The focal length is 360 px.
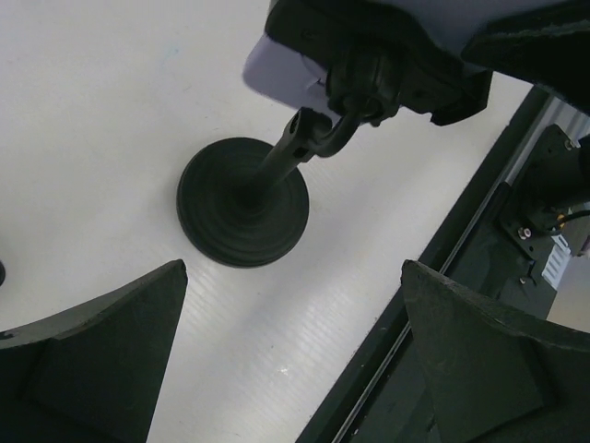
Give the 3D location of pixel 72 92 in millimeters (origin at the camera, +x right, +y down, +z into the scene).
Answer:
(-175, -105, 279)

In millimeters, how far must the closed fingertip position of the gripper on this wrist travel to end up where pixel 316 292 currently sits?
175

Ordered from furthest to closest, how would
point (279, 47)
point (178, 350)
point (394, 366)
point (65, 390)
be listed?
point (394, 366)
point (178, 350)
point (279, 47)
point (65, 390)

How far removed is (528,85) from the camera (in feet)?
1.622

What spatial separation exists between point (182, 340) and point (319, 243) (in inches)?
5.51

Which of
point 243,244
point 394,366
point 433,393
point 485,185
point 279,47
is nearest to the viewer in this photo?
point 433,393

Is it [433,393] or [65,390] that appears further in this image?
[433,393]

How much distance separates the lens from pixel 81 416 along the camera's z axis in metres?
0.078

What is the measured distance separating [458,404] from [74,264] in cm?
25.7

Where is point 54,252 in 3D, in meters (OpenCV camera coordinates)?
(-0.170, 0.018, 0.252)

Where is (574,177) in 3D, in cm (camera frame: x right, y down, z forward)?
(30.3, -5.4, 38.9)

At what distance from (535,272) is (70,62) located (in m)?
0.506

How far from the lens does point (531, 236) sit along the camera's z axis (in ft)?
1.377

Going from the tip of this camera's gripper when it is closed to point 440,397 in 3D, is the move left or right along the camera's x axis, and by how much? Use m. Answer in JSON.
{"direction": "right", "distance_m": 0.045}

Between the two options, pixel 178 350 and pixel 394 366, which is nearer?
pixel 178 350

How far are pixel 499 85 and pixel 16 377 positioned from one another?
56.0cm

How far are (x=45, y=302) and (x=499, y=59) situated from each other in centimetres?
29.0

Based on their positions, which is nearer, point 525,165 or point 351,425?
point 351,425

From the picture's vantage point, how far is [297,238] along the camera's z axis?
312mm

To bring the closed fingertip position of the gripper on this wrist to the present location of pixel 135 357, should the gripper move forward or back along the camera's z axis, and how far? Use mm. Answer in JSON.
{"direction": "back", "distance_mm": 46}

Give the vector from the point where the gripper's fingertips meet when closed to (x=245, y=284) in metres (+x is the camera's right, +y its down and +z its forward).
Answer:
(-0.040, 0.030, 0.147)

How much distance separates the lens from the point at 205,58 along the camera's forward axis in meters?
0.327

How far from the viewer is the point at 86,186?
0.268 metres

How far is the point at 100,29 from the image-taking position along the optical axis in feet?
0.974

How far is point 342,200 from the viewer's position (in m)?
0.348

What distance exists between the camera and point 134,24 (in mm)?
309

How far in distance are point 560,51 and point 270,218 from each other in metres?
0.225
